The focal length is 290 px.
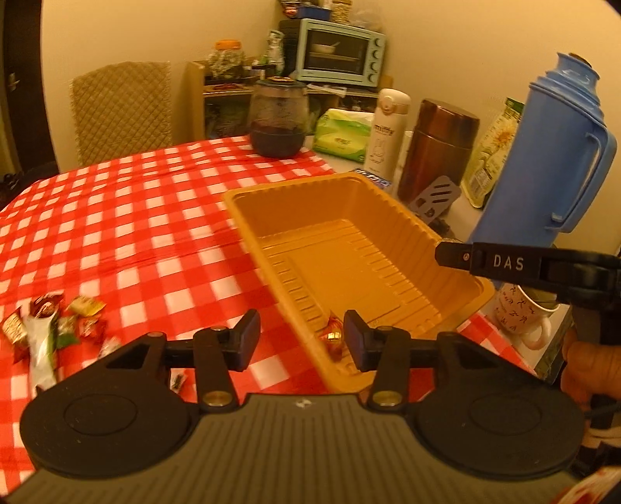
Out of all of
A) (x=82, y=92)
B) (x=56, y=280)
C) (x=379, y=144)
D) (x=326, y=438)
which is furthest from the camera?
(x=82, y=92)

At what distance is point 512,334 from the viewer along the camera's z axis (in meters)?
0.293

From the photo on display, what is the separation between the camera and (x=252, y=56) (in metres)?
1.189

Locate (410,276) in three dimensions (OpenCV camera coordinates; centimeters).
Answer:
(13.8, 4.0, 35.0)

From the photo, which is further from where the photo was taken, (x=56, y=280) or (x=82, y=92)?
(x=82, y=92)

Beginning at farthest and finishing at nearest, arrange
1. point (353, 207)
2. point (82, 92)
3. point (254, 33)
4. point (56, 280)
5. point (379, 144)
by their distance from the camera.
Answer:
point (254, 33), point (82, 92), point (379, 144), point (353, 207), point (56, 280)

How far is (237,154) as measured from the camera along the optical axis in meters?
0.588

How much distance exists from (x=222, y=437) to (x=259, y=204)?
0.334 m

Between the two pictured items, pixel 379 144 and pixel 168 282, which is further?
pixel 379 144

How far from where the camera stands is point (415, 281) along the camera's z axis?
0.343 m

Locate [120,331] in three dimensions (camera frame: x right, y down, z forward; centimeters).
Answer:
(-18.8, 9.0, 24.7)

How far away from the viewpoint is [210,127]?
1.219m

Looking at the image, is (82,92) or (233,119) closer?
(82,92)

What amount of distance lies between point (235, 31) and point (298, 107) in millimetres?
960

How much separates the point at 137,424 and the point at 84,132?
1.248 meters

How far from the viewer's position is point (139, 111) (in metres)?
0.939

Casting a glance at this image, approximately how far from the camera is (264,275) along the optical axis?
0.251m

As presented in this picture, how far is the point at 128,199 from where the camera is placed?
42.3 centimetres

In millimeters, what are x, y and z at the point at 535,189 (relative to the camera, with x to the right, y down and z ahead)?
(296, -71, 274)

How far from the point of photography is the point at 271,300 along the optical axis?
309 millimetres

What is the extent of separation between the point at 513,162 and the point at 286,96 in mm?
422

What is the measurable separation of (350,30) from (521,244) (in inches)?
47.01

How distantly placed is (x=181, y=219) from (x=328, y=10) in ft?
3.705
